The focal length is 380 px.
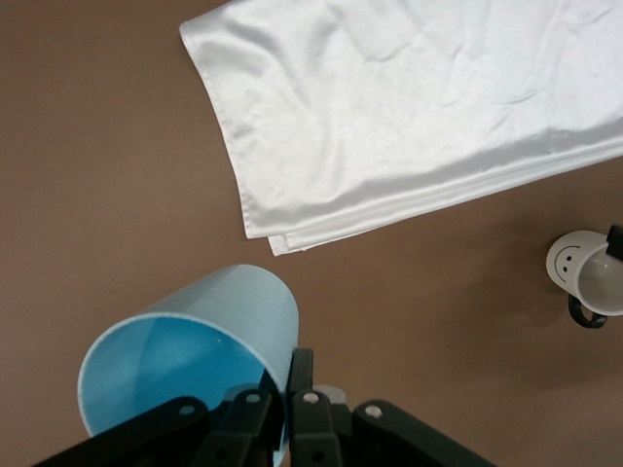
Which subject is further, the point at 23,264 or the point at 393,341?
the point at 23,264

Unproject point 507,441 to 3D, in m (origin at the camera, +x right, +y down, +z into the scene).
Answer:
(0.310, 0.327, 0.600)

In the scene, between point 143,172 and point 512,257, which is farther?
point 143,172

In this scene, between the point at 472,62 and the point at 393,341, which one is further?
the point at 393,341

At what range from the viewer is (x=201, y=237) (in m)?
0.588

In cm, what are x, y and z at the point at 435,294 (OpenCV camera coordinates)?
(18.1, 8.5, 56.4)

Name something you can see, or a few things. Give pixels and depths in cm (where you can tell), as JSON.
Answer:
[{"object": "cup", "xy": [186, 361], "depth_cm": 18.7}, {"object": "mug", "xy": [584, 273]}]

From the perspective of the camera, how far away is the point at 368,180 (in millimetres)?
533

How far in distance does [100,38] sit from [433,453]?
660mm

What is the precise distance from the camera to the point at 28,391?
0.687 meters

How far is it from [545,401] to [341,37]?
61.8 centimetres

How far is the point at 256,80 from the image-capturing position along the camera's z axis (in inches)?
20.67

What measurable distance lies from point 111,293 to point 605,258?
2.474 feet

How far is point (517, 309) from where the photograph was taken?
0.555 meters

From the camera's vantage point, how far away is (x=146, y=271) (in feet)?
2.004

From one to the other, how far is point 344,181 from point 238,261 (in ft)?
0.670

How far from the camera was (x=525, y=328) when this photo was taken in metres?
0.559

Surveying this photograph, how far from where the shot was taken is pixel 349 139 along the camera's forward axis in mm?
528
